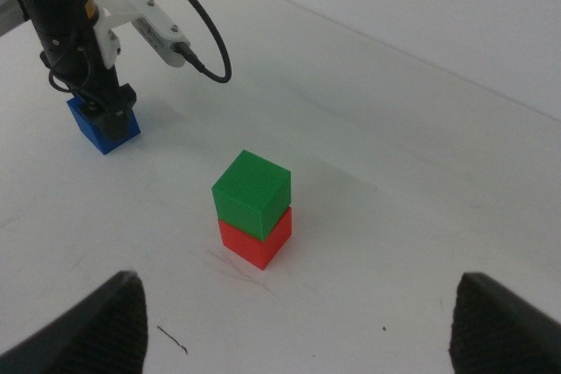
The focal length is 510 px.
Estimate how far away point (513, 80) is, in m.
0.62
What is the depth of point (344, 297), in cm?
48.4
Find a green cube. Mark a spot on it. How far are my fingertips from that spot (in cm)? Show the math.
Where the fingertips would meet: at (302, 305), depth ≈ 11.9 cm
Green cube: at (252, 188), depth ≈ 43.2 cm
Forward = object depth − fingertip depth = 43.2 − 11.9 = 31.3 cm
Right of the fingertips ≈ -2.4 cm
Down from the fingertips ≈ -1.5 cm
Total distance = √(forward² + right² + down²) = √(31.3² + (-2.4)² + (-1.5)²) = 31.4 cm
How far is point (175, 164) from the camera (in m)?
0.58
